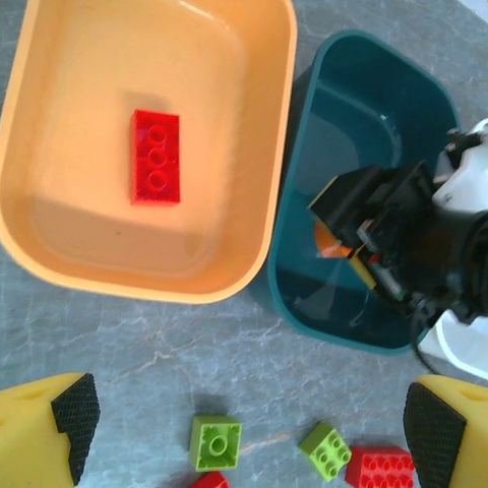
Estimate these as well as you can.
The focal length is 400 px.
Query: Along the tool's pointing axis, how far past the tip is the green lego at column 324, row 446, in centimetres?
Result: 15.5 cm
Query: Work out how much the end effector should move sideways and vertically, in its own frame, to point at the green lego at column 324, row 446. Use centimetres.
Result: 6.2 cm right; 22.2 cm down
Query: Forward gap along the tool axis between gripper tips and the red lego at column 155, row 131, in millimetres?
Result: 215 mm
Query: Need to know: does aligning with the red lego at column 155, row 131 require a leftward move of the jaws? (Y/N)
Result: Y
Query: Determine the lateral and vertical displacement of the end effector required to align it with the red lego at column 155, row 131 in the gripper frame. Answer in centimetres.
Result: 6.8 cm left; 2.2 cm up
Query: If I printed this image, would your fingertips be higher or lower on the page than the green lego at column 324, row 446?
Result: higher
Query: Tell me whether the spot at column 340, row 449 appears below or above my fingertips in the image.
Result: below
